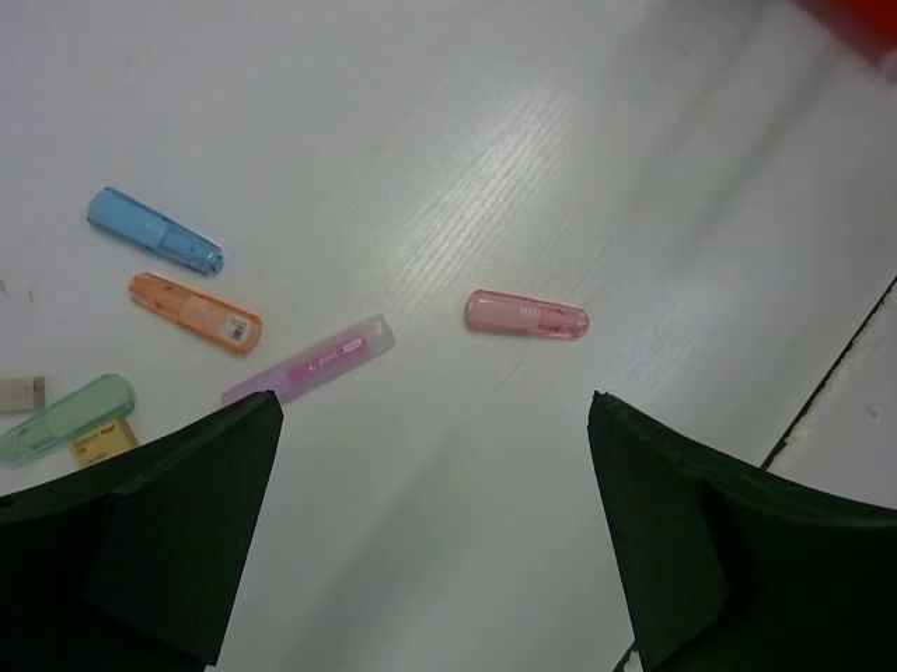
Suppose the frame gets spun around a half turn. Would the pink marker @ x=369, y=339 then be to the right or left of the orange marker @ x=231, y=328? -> Left.
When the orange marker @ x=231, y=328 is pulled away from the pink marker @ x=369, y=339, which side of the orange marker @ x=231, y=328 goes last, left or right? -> Right.
